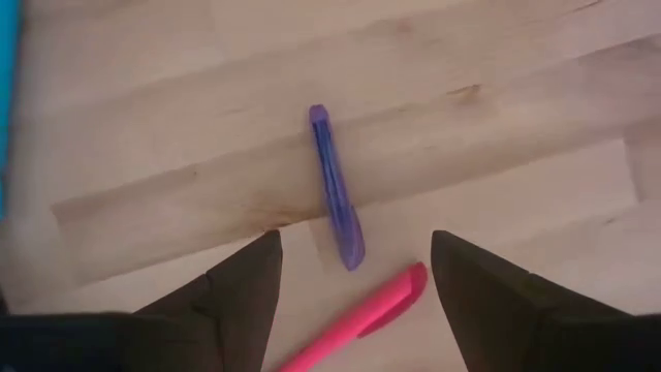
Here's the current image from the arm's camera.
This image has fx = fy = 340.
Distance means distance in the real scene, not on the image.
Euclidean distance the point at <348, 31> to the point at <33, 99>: 16 centimeters
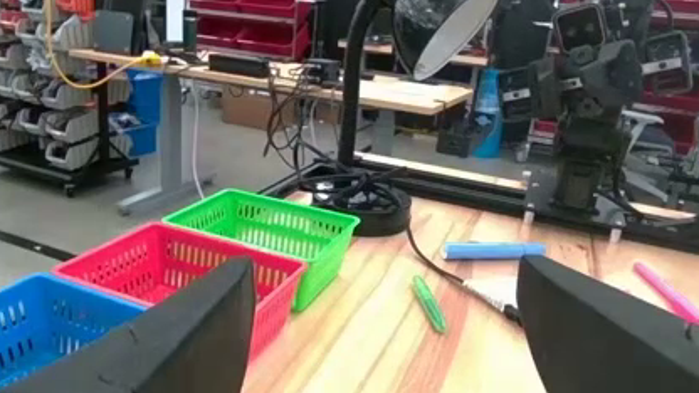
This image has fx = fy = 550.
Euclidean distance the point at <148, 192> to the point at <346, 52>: 254 centimeters
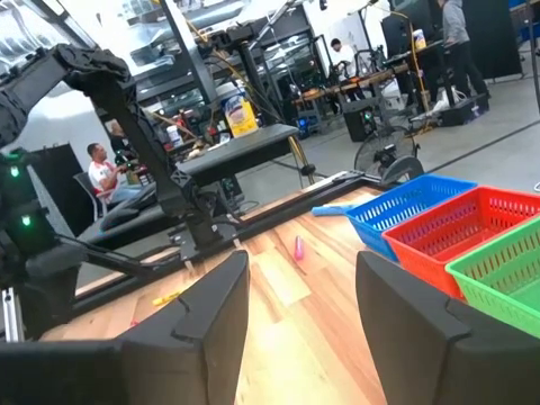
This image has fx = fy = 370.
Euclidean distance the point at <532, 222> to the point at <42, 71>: 62 centimeters
